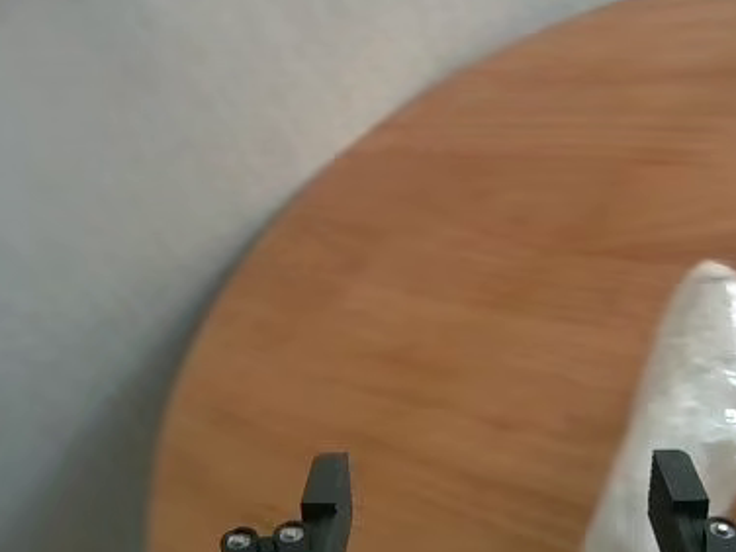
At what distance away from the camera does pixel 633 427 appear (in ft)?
0.852

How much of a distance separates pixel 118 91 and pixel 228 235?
0.410 ft

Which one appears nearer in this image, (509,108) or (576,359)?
(576,359)

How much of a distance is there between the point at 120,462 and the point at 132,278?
13.7cm

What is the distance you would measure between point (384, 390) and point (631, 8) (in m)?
0.367

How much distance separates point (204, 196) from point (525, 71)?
0.821 ft

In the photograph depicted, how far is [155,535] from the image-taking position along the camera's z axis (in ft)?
1.278

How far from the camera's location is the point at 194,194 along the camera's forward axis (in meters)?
0.541

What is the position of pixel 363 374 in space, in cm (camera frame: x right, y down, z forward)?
(-0.2, 5.1, 40.5)

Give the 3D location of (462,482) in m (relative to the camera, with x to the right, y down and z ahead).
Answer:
(0.041, 0.088, 0.326)

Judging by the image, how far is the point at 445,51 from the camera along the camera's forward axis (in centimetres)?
61.9

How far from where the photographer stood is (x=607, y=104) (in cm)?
48.4

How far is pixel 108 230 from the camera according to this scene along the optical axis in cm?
51.6

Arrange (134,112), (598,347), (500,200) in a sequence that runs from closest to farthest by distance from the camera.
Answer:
(598,347) < (500,200) < (134,112)

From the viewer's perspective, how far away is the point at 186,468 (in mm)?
413

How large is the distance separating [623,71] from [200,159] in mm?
294

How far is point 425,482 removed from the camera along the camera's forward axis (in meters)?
0.336

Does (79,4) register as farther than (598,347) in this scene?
Yes

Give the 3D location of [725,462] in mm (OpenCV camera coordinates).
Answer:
(118, 62, 243)

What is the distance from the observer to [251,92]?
0.541 metres

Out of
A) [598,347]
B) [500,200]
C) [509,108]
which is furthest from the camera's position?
[509,108]

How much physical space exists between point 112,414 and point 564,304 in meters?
0.339

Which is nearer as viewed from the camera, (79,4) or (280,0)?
(79,4)
